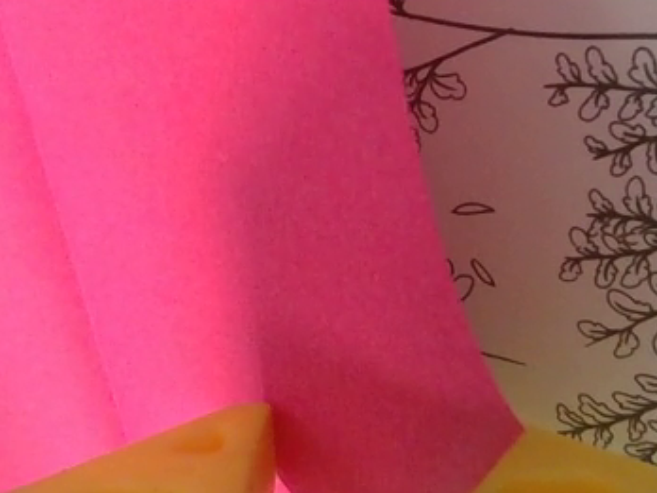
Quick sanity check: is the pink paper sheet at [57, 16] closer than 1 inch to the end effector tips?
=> no
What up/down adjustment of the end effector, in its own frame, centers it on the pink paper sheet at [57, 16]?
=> 4.6 cm up
